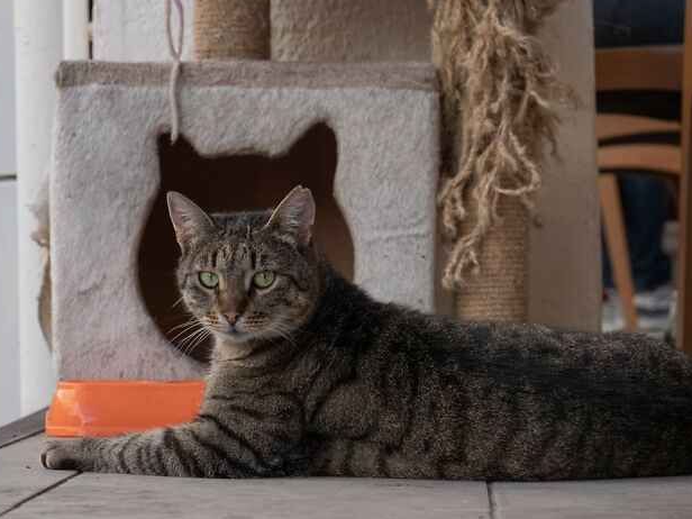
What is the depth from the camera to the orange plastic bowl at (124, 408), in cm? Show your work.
Edge pixels: (47, 408), (200, 404)
True size across the line of sight: about 27.9 cm
Size in the image = sqrt((200 - 47)^2 + (408 - 404)^2) = 153 px
Focal length: about 1250 px
Depth = focal length * true size / size in the image = 1250 * 27.9 / 153 = 227.9 cm
